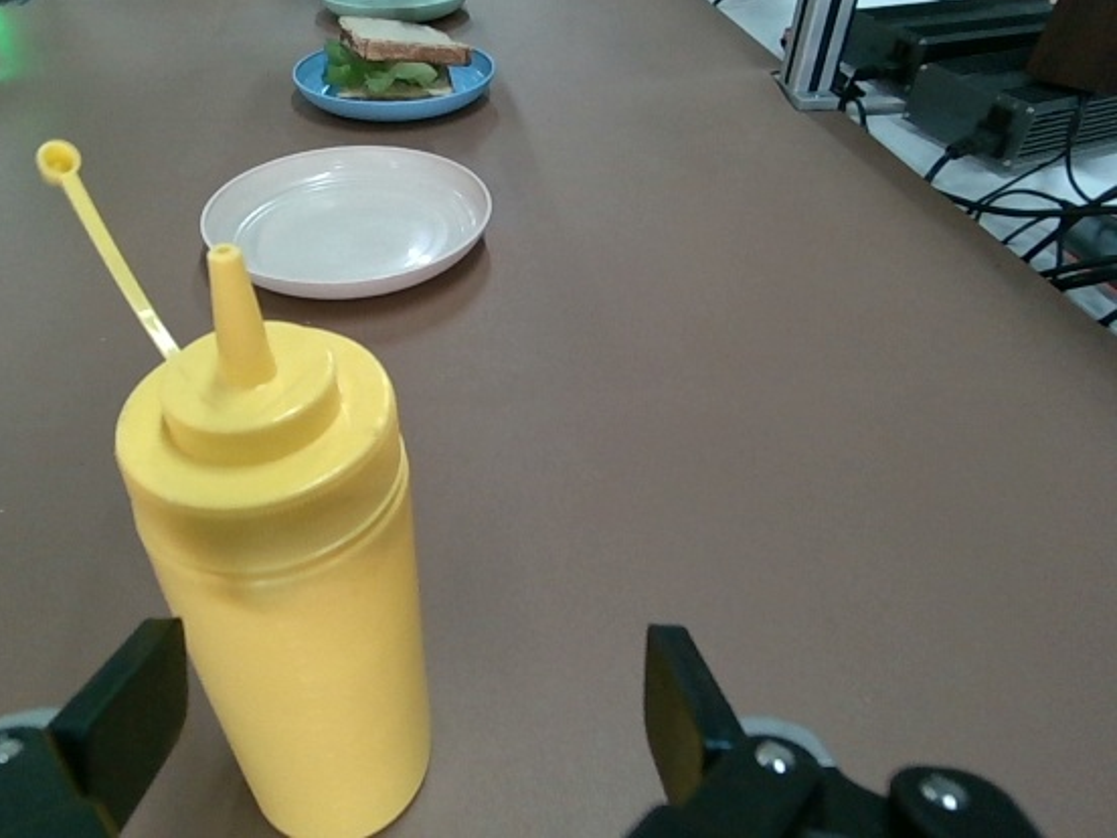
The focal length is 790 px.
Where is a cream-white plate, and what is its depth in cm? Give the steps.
Position in the image: (340, 221)
Edge pixels: (201, 222), (486, 222)
Apparent span = 486 - 201 = 285 px
Physical span: about 19.5 cm
Depth = focal length * physical span / apparent span = 790 * 19.5 / 285 = 54.1 cm
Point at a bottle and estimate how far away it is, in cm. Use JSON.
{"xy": [260, 452], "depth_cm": 15.5}
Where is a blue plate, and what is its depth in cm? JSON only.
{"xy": [472, 77], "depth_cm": 78.7}
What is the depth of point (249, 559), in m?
0.159
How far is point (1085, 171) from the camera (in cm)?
63.4
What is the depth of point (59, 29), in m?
0.973
